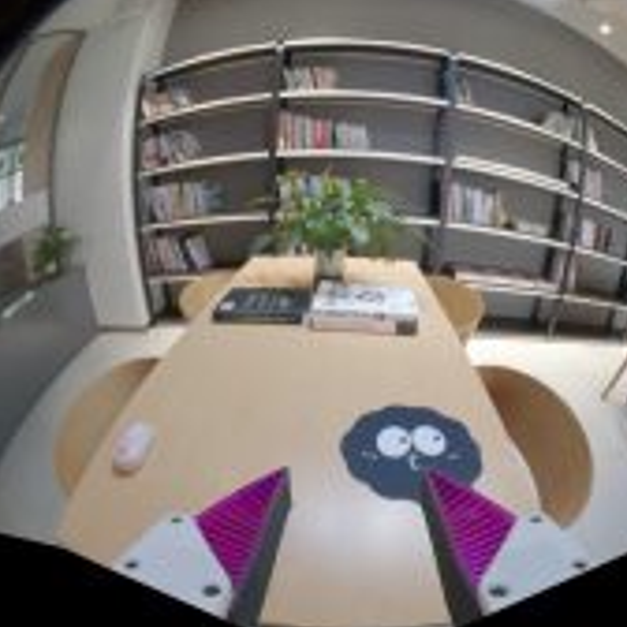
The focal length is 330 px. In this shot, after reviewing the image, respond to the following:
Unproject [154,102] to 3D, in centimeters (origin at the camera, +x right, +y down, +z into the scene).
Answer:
(-127.7, -165.5, 186.4)

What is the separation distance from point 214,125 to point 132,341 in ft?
5.919

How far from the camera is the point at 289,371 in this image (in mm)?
648

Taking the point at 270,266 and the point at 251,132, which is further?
the point at 251,132

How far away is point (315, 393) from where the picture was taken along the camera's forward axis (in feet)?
1.916

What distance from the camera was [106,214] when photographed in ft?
6.818

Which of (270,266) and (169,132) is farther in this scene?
(169,132)

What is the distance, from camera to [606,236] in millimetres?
1844

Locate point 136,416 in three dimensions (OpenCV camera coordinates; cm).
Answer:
(-33.7, 17.9, 52.2)

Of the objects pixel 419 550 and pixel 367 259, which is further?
pixel 367 259

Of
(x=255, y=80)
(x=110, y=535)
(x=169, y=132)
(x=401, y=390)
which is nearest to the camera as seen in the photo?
(x=110, y=535)

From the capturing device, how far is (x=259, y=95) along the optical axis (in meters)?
1.752

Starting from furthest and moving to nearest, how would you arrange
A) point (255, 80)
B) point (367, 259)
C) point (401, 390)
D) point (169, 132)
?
1. point (169, 132)
2. point (255, 80)
3. point (367, 259)
4. point (401, 390)

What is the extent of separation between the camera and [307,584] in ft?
0.880

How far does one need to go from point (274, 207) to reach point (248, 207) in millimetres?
361

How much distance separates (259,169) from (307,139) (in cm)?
46.4

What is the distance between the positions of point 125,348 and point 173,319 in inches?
19.91

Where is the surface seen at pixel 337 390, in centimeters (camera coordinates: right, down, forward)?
(4.4, 14.1, 59.3)

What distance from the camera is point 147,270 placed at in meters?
2.384

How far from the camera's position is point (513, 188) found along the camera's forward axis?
6.636ft

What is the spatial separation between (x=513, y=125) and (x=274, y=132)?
163.1cm

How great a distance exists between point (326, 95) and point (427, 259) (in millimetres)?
1426

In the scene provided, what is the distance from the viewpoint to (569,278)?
6.786 ft
